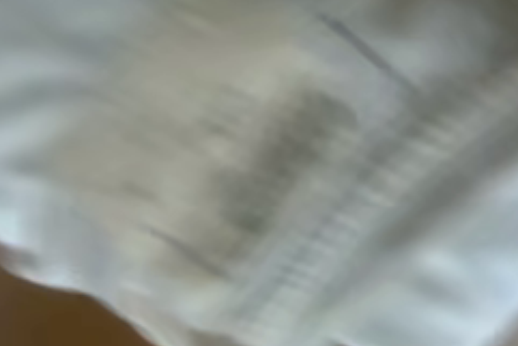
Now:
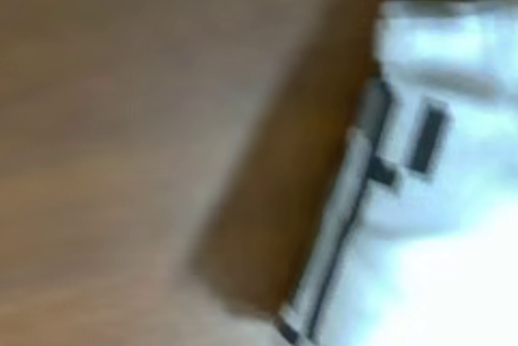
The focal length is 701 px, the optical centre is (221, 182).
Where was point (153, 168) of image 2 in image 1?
hidden
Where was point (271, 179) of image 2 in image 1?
hidden
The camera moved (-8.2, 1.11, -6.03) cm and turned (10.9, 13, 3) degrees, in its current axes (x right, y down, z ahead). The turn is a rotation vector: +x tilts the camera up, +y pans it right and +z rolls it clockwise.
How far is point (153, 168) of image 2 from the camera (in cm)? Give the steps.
In image 1: hidden, so can't triangulate
Depth by eye ≈ 25.0 cm
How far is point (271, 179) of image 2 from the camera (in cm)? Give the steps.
In image 1: hidden, so can't triangulate
Depth by eye ≈ 27.0 cm
